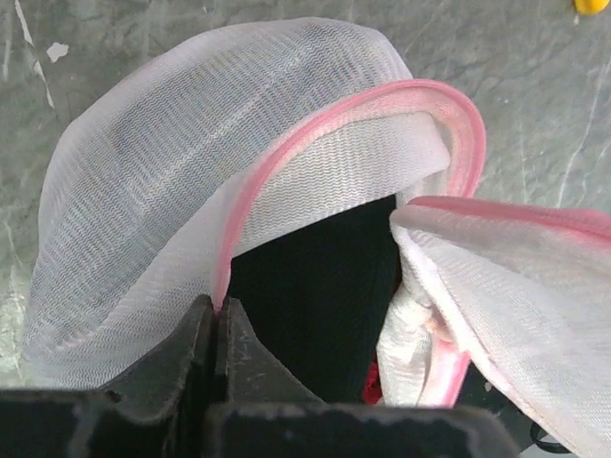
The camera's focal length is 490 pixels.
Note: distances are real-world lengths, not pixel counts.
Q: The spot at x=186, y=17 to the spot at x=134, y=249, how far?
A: 11.6 centimetres.
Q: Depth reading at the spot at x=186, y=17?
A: 21.4 centimetres.
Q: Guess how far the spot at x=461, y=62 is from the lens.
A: 31.0 centimetres.
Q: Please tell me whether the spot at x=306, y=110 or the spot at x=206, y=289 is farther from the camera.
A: The spot at x=306, y=110.
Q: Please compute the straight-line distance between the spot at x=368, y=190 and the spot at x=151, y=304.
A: 7.8 centimetres.
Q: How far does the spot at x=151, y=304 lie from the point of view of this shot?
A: 14.7 centimetres.
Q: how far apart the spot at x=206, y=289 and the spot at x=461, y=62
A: 23.8 centimetres.
